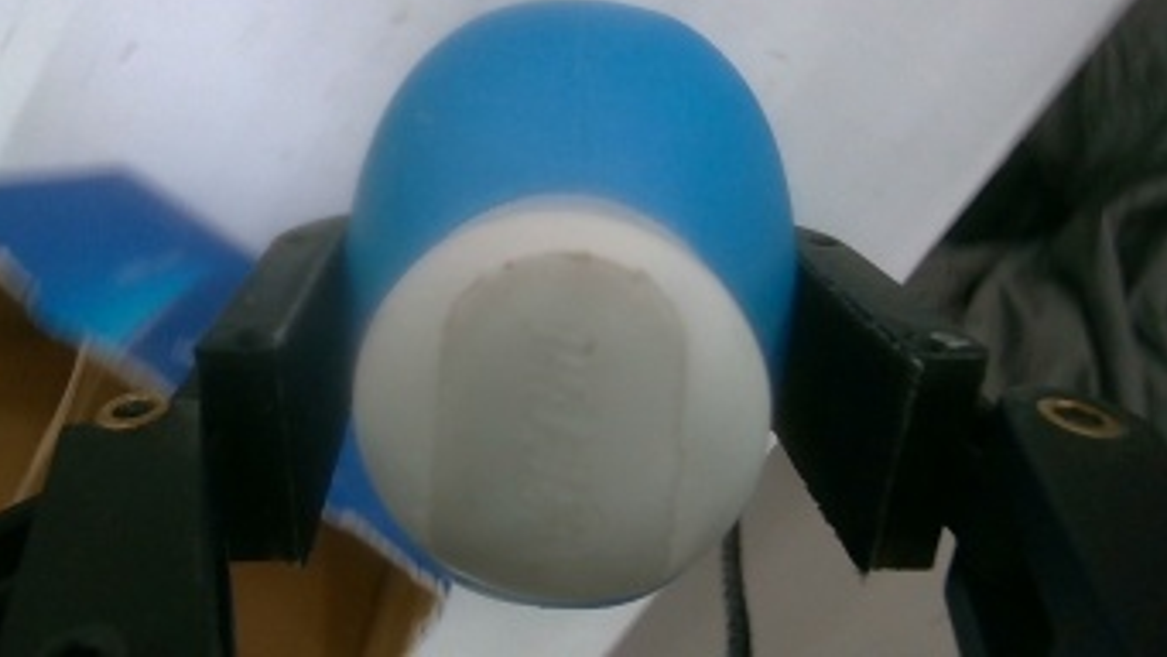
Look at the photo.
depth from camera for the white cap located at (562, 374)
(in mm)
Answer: about 66 mm
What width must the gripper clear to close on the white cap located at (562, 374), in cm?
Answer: about 3.8 cm
